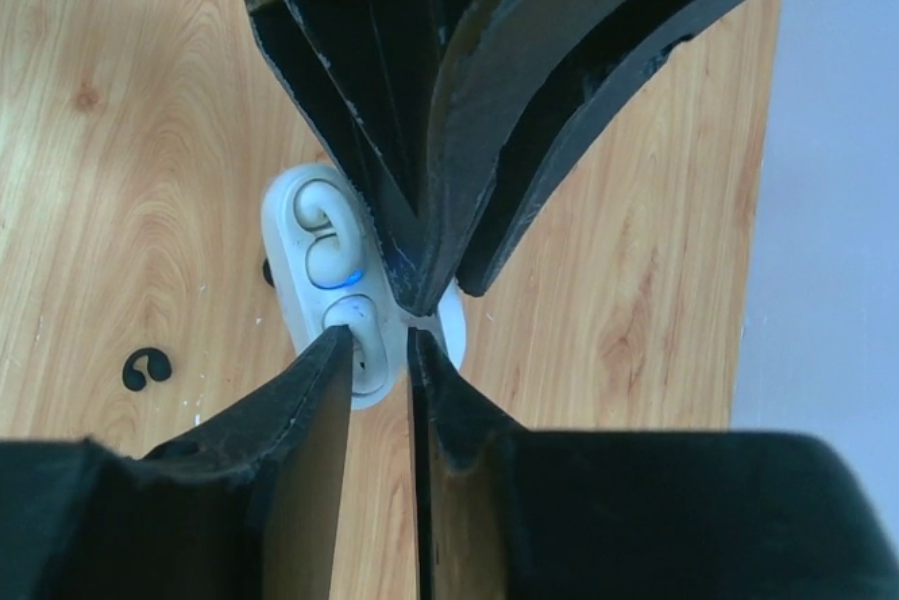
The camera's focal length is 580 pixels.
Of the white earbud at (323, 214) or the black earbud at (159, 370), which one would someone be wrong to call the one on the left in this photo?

the white earbud

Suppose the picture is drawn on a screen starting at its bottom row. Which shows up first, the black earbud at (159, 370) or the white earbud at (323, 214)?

the black earbud

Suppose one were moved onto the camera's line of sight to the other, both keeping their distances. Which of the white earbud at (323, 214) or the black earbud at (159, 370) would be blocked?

the black earbud

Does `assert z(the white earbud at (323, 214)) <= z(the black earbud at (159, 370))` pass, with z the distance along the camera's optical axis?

yes

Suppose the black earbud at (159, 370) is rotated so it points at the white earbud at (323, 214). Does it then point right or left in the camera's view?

right

